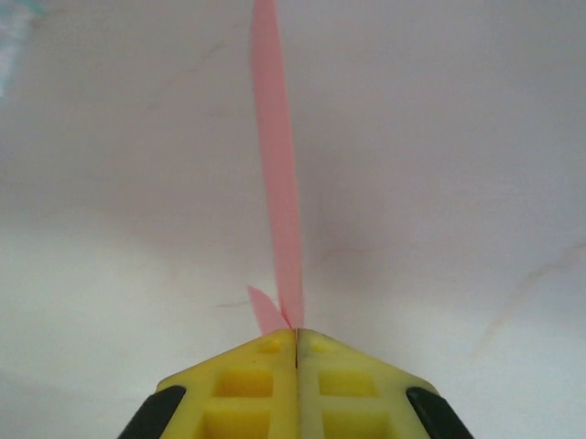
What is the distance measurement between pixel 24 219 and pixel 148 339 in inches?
5.29

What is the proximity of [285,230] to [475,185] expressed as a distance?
122 mm

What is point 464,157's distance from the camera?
0.22 meters

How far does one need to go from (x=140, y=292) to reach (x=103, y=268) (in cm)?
3.3

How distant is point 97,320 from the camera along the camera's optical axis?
250 millimetres

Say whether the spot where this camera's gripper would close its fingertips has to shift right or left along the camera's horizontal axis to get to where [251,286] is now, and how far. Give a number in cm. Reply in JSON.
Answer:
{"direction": "left", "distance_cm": 2.7}

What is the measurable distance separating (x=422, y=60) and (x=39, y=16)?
29.2 centimetres

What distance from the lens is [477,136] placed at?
0.729 feet

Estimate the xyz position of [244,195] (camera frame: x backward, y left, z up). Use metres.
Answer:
(-0.242, 0.032, 0.016)

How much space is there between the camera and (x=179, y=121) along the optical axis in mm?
255

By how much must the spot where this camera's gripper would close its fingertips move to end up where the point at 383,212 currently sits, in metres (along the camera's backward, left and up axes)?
(-0.133, -0.057, 0.038)

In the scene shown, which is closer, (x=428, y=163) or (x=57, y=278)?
(x=428, y=163)

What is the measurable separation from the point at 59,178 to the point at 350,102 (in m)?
0.22

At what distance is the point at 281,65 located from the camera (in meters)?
0.25

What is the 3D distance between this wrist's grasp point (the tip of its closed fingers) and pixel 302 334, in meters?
0.009

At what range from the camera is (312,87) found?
24.2cm

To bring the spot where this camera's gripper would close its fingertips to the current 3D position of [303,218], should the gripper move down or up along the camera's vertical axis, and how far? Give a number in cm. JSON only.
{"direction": "up", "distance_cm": 3.5}

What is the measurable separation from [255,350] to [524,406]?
20.5 centimetres

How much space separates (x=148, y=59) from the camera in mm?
263

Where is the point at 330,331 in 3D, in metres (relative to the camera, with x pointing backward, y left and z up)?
(-0.225, -0.024, -0.070)

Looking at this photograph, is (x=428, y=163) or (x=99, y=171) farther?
(x=99, y=171)

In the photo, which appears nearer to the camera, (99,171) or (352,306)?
(352,306)

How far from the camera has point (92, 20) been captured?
0.27m

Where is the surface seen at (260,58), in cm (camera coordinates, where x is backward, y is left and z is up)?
(-24.9, 2.1, 11.2)

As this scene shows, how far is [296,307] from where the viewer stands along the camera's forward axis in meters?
0.23
